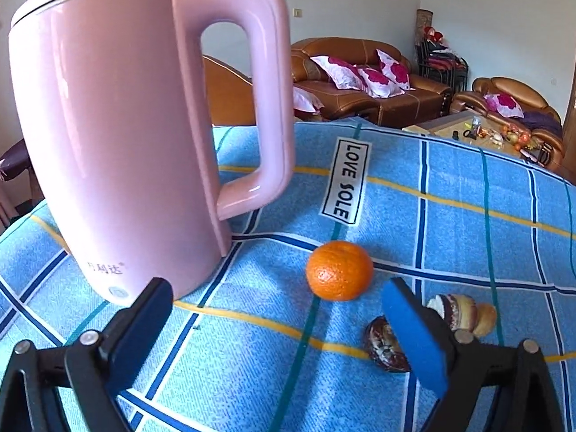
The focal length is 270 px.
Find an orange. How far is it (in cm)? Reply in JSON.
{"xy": [340, 270], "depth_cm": 16.7}
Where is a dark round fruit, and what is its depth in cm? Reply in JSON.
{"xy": [380, 345], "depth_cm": 13.5}
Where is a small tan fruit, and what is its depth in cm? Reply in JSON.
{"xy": [487, 321], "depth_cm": 13.5}
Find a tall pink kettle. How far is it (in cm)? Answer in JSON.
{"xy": [129, 132], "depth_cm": 12.0}
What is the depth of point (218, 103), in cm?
85.2
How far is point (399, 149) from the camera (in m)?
0.261
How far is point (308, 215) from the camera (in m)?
0.237
